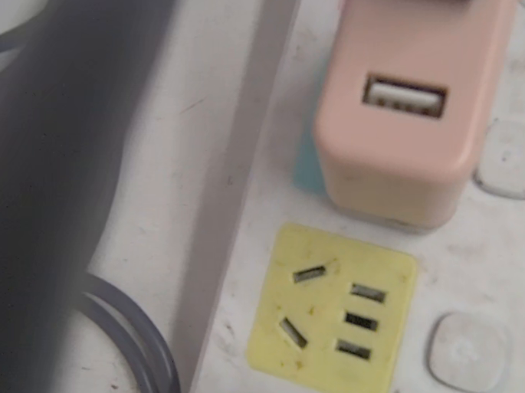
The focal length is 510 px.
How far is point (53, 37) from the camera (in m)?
0.184
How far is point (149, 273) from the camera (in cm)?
16.8
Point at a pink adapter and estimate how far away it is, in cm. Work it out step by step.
Position in the image: (415, 67)
Edge pixels: (334, 45), (497, 84)
Size in pixels = sqrt((497 - 334)**2 + (84 - 45)**2) = 168 px
Actual size ~ 2.9 cm
Depth = focal length * actual size / size in pixels = 510 * 2.9 / 168 = 8.8 cm
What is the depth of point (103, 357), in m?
0.168
